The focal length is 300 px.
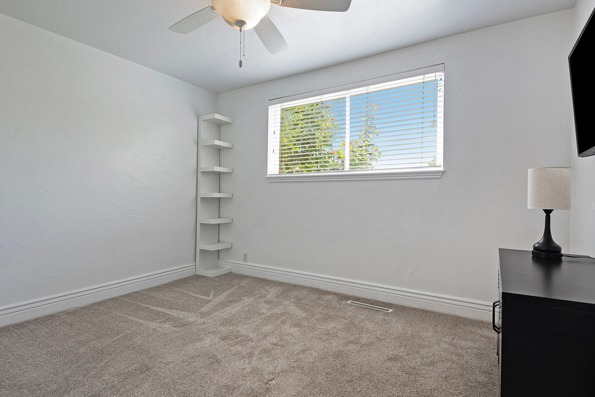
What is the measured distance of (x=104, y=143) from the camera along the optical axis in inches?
120

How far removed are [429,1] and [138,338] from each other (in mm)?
3169

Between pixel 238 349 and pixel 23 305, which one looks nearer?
pixel 238 349

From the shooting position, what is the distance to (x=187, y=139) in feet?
12.7

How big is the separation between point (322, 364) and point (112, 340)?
1.47m

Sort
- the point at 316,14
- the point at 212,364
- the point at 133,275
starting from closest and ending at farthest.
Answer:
the point at 212,364, the point at 316,14, the point at 133,275

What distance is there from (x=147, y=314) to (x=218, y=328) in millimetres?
739

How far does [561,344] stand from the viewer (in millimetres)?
896

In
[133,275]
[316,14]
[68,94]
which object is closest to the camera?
[316,14]

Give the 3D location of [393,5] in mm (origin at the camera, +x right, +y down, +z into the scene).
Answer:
(701, -1405, 2227)

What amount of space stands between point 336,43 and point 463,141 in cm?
143

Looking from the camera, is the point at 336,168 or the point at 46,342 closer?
the point at 46,342

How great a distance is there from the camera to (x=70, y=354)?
6.39 feet

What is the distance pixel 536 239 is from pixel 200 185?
11.7 ft

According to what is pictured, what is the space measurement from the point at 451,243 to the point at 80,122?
139 inches

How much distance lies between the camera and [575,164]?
2.07 metres

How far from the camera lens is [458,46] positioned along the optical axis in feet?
8.66

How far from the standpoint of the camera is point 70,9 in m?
2.35

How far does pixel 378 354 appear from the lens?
1.93m

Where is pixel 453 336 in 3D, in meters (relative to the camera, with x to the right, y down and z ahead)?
(1.14, 1.01, 2.18)

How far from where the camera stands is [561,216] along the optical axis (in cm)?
221

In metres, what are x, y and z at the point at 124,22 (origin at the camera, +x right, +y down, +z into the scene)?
(-1.39, -1.42, 2.52)

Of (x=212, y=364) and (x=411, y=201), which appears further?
(x=411, y=201)
